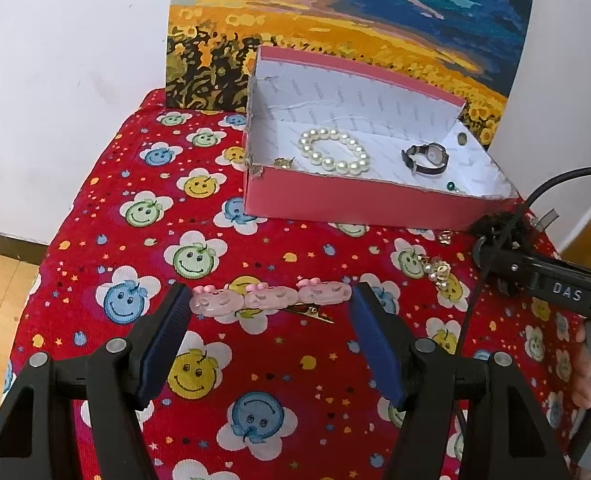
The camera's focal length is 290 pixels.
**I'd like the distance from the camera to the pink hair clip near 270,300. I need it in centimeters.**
10.7 cm.

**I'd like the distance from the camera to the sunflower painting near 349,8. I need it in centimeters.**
24.6 cm.

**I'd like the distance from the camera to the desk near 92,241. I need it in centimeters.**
16.8 cm.

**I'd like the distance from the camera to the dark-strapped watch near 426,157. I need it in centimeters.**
33.9 cm.

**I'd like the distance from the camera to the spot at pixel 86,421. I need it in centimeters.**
10.0 cm.

